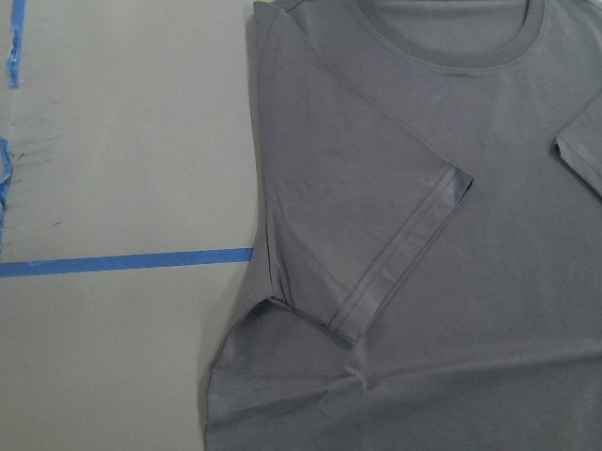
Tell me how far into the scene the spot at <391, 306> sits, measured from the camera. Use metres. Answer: 0.326 metres
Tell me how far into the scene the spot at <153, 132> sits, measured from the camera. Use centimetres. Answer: 34.4 centimetres
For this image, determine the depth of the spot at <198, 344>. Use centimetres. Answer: 30.4 centimetres
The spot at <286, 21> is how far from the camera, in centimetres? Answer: 38.9 centimetres
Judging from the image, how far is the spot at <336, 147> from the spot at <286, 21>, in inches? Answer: 5.1 inches
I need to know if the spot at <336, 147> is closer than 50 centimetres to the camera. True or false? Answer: true
